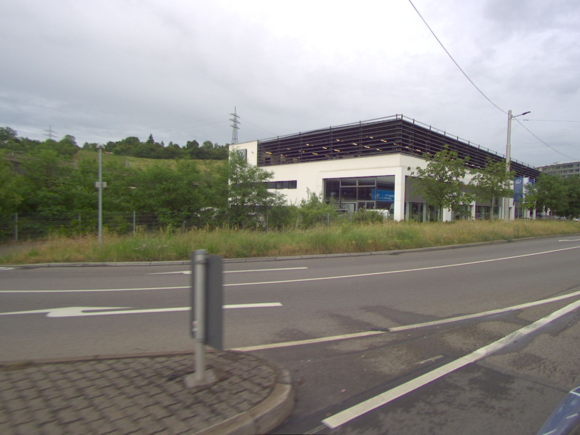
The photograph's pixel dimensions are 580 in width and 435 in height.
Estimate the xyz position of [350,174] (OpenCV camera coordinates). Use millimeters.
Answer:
(7987, -5437, 47254)

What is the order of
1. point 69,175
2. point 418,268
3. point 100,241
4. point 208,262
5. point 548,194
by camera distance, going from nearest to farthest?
1. point 418,268
2. point 208,262
3. point 100,241
4. point 69,175
5. point 548,194

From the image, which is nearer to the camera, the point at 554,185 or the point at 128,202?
the point at 128,202

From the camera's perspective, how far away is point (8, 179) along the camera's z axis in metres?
18.8

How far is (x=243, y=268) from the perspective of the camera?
10870 mm

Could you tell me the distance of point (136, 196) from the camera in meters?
20.8

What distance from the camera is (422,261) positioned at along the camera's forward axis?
12317 millimetres

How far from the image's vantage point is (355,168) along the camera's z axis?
154 feet

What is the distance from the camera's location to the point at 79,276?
373 inches

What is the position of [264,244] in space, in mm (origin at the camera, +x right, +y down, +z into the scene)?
(-981, 1013, 14020)

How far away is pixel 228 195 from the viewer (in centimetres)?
2007

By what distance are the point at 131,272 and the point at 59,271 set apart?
2185mm

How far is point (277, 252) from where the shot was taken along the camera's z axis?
45.5 ft

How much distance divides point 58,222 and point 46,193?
1507 mm

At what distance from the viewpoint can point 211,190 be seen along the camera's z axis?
64.6 ft

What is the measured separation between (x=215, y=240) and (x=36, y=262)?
5797 mm

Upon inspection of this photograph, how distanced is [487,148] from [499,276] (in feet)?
208

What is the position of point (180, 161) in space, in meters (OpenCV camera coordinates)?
(-5.96, -2.92, 19.66)

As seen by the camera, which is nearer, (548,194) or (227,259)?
(227,259)

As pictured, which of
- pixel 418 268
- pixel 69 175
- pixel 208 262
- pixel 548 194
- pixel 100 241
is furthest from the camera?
pixel 548 194

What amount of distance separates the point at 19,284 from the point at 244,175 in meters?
12.8

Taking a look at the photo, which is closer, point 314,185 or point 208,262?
point 208,262

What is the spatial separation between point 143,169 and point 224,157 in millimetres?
4441
